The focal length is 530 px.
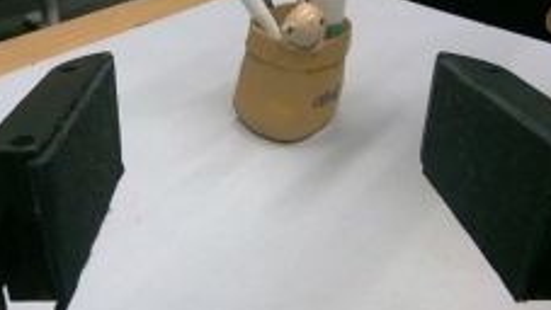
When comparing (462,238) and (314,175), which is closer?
(462,238)

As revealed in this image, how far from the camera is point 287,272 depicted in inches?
11.60

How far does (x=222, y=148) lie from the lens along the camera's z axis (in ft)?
1.239

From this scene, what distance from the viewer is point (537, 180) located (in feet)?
0.271

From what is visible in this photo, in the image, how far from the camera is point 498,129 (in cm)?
9.1

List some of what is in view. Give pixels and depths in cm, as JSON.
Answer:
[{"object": "holder", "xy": [292, 81], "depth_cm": 35.7}]

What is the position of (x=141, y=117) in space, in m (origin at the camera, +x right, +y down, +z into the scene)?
(-0.104, -0.029, 0.401)

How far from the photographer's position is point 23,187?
0.072 m

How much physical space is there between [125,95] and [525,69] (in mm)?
366

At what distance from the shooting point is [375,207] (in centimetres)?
34.1

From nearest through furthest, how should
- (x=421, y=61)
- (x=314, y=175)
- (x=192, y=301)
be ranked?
(x=192, y=301) → (x=314, y=175) → (x=421, y=61)

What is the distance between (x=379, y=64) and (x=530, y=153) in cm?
42.6

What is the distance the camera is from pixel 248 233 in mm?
315

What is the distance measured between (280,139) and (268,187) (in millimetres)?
48

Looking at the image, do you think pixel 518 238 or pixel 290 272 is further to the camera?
pixel 290 272

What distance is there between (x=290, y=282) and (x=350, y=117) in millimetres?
172

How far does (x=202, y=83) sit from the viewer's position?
0.448m

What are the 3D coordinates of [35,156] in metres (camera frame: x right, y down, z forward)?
(-0.034, 0.000, 0.072)
